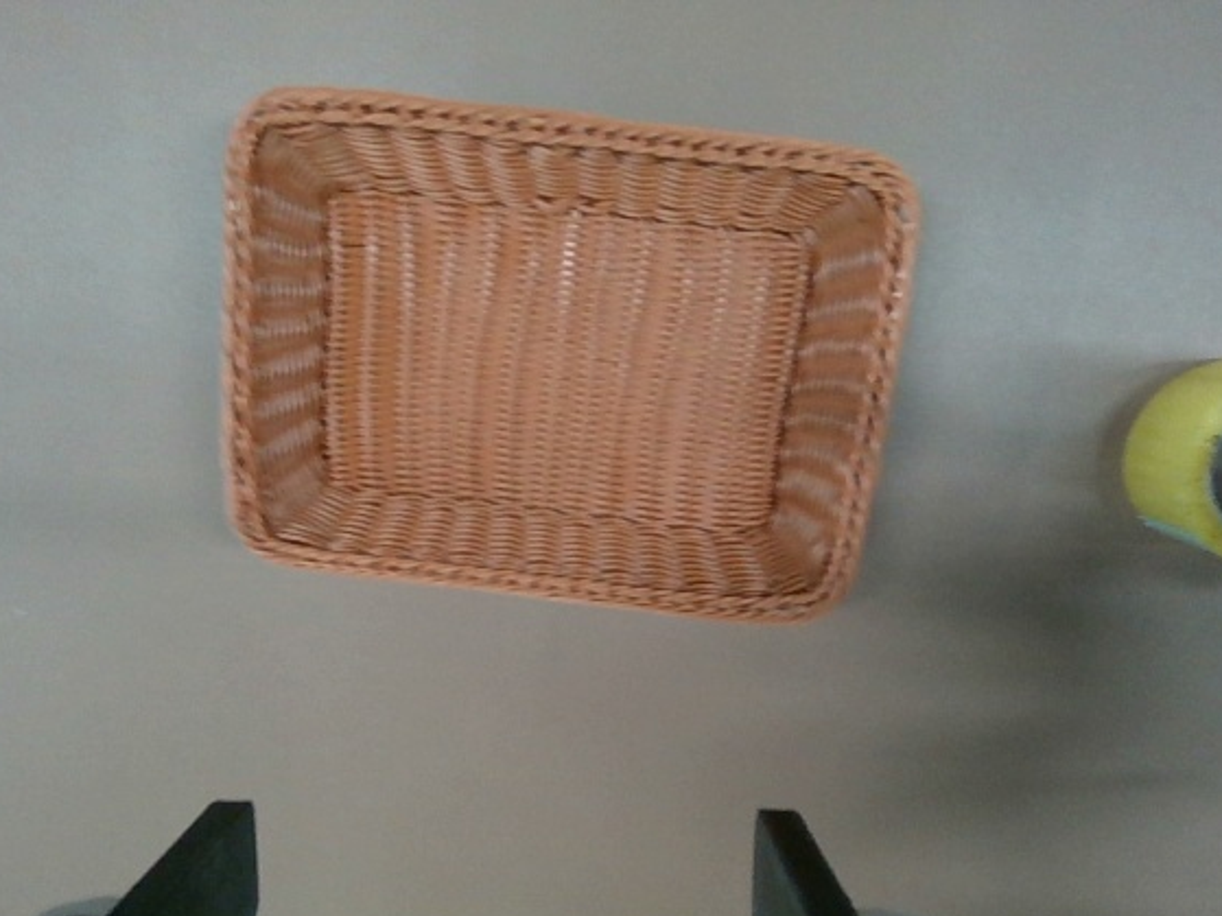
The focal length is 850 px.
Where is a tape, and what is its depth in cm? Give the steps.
Position in the image: (1181, 427)
Opposite edges: (1188, 372), (1188, 541)
Apparent size = 541 - 372 = 169 px
Real size ≈ 9.5 cm
Distance from the camera = focal length × real size / apparent size = 850 × 9.5 / 169 = 47.8 cm
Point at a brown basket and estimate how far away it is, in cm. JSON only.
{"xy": [556, 355], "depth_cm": 49.5}
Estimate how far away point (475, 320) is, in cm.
49.1
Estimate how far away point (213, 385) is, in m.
0.512
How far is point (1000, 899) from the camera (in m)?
0.583
